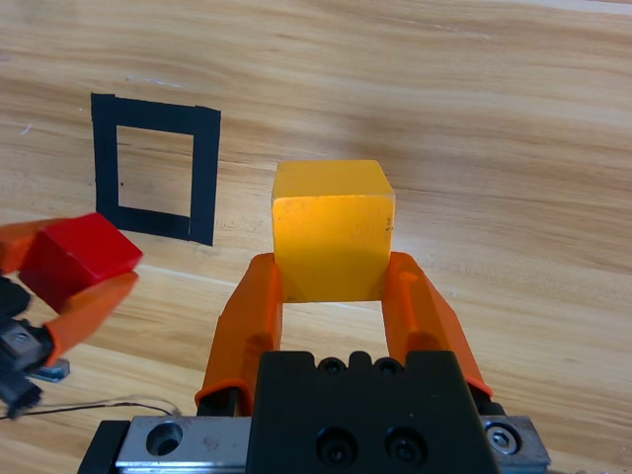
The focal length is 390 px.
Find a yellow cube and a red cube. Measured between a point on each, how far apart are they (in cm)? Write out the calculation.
Yellow cube: pixel (332, 206), depth ≈ 12.5 cm
Red cube: pixel (80, 252), depth ≈ 20.5 cm
Difference across the image ≈ 13.2 cm
Depth difference = 20.5 - 12.5 = 8.0 cm
Straight-line distance = sqrt(difference across the image^2 + depth difference^2) = sqrt(13.2^2 + 8.0^2) = 15.4 cm
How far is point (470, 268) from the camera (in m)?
0.28
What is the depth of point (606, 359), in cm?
28.0
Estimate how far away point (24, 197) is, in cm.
32.2
